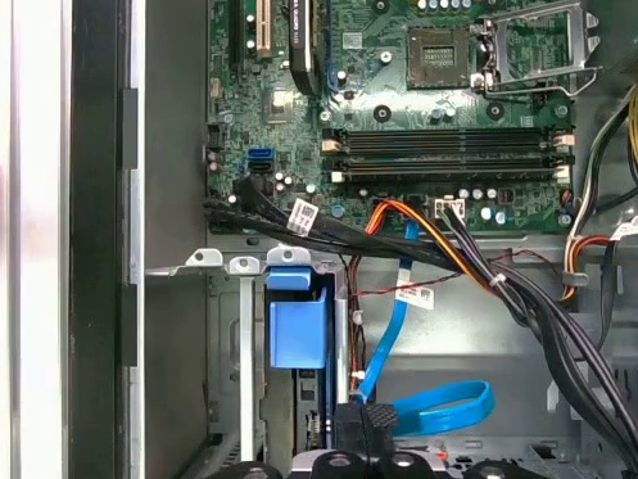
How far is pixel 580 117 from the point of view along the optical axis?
1.107 feet

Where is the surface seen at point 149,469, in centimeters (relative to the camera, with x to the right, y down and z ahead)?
(-6.8, 9.2, 20.5)

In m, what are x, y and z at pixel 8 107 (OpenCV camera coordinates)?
(-0.235, -0.100, 0.385)

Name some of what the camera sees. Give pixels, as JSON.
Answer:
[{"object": "blue flat cable", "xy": [429, 410]}]

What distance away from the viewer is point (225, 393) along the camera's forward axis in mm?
360

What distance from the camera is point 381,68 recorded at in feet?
1.120

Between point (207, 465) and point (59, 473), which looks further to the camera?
point (59, 473)

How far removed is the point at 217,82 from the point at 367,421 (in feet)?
0.871

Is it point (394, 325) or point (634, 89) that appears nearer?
point (394, 325)

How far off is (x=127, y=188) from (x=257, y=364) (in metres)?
0.087

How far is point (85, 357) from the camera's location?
0.630 feet

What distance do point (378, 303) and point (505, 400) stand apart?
0.109m

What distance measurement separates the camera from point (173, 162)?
0.871 ft

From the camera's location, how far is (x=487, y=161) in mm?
324

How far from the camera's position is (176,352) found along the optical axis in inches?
11.55

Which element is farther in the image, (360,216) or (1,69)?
(1,69)

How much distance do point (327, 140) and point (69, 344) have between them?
0.194 meters

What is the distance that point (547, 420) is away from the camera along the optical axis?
1.127 feet
